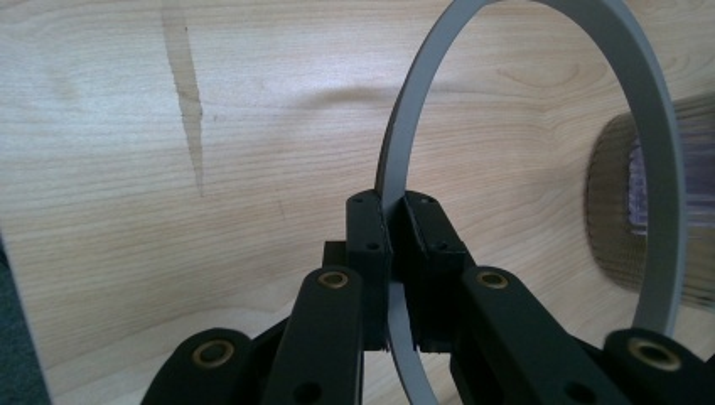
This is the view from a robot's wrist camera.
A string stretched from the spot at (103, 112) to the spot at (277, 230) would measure 0.090 m.
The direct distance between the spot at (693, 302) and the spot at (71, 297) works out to 0.403 m.
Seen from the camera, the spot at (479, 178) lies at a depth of 0.251 m.
